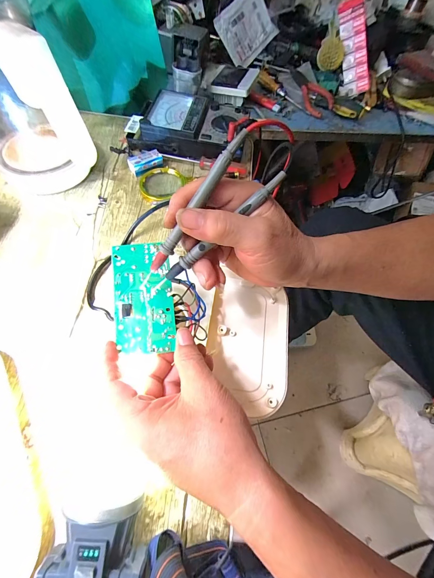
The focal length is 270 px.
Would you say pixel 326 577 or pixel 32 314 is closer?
pixel 326 577

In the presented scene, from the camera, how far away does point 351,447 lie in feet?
2.128

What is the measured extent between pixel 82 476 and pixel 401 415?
512 mm

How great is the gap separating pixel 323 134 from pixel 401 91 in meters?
0.230

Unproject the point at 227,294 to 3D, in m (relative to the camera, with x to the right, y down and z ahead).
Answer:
(0.012, 0.006, 0.325)

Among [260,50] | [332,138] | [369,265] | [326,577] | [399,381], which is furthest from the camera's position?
[260,50]

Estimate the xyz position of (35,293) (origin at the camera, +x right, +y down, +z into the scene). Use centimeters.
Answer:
(-21.9, 0.5, 32.0)

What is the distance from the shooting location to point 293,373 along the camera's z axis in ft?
2.518

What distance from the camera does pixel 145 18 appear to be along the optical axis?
1.274 ft

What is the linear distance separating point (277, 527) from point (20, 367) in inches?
10.84

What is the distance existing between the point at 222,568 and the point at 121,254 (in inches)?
10.49

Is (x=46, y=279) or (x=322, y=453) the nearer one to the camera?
(x=46, y=279)

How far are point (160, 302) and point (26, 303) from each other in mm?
185

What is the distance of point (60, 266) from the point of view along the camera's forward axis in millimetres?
336

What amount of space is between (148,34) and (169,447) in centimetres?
56.3

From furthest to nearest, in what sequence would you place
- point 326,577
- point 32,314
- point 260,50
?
point 260,50 > point 32,314 > point 326,577

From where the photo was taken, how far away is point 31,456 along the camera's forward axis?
0.784ft

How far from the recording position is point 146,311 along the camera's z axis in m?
0.245

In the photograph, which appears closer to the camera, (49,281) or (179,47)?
(49,281)

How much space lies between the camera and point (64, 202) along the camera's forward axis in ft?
1.243

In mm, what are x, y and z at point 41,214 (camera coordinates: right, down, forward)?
(-242, -103, 367)

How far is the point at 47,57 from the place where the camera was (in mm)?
252

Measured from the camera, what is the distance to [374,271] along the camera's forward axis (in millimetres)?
271
